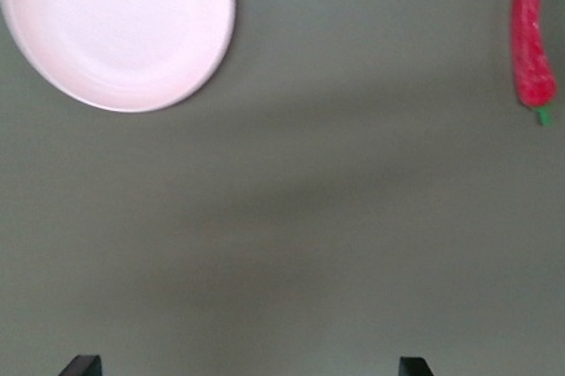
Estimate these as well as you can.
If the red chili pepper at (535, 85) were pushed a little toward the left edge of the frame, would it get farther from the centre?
no

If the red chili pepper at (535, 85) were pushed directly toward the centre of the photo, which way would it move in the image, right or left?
left

